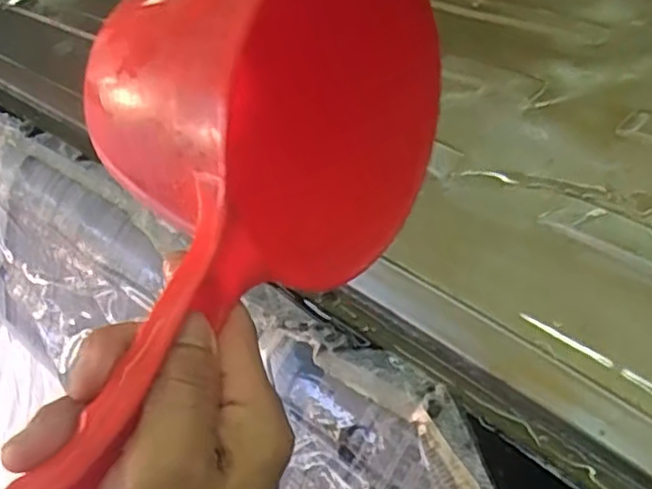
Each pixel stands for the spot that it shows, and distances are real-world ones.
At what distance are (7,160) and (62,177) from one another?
12.4 centimetres

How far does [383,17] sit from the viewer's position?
0.325 metres

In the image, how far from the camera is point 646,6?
904 mm

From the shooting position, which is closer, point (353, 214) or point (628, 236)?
point (353, 214)

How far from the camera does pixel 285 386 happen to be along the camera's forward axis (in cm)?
58.8

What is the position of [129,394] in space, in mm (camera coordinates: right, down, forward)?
(-65, 50, 229)

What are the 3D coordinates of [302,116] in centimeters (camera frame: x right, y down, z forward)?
(-1.0, -5.5, 29.8)

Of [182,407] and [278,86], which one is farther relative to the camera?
[278,86]

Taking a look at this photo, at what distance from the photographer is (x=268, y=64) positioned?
0.871ft

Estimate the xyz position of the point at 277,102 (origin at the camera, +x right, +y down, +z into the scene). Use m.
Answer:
(-0.020, -0.057, 0.280)

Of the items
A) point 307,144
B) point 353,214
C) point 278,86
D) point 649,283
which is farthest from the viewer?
point 649,283

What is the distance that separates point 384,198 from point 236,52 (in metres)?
0.129

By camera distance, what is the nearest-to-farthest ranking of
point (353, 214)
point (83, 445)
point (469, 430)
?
point (83, 445), point (353, 214), point (469, 430)

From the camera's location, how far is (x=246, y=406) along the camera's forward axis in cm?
24.0

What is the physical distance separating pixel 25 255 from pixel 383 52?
64.0 cm

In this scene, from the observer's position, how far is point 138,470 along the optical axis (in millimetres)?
208

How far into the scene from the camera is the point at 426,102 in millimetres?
363

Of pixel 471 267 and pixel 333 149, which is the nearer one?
pixel 333 149

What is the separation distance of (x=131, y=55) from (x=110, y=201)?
1.541 ft

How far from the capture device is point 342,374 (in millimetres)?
563

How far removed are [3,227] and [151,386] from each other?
0.727 metres

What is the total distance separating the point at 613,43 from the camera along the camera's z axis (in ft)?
2.808

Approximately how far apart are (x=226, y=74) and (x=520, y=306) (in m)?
0.393
